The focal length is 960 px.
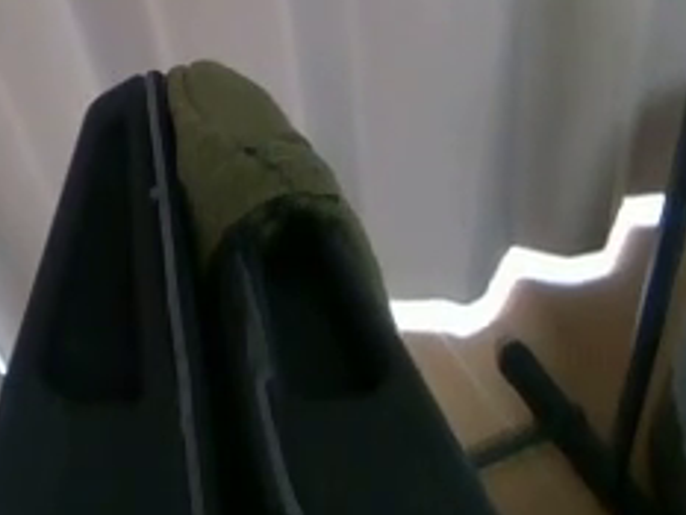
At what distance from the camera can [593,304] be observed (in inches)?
53.07

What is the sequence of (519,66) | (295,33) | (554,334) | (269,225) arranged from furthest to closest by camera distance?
1. (554,334)
2. (519,66)
3. (295,33)
4. (269,225)

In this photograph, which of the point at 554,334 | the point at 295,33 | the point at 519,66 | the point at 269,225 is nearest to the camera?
the point at 269,225

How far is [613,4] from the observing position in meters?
1.031

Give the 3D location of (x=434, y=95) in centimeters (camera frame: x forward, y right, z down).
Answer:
(101.5, 8.6, -16.5)

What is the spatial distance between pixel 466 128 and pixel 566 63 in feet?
0.389

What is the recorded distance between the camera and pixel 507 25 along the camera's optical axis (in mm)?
969

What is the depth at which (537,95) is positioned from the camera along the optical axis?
107.5 cm

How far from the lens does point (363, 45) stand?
94.3cm

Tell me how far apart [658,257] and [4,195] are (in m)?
0.556

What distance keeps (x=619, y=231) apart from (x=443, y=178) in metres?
0.341

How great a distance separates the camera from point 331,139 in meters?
0.998

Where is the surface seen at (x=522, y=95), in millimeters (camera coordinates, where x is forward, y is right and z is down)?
(1063, 178, -170)

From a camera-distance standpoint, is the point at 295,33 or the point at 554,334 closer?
the point at 295,33

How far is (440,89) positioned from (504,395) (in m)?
0.442

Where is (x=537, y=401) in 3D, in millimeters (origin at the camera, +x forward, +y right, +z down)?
(1262, 217, 167)

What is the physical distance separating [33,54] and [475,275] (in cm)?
69.9

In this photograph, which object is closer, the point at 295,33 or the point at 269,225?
the point at 269,225

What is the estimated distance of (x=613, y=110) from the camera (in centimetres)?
116.3

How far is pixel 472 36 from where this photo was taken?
3.164 ft

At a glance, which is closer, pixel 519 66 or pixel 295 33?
pixel 295 33

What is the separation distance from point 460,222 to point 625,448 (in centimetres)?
29.1

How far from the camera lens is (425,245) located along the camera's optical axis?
3.971ft
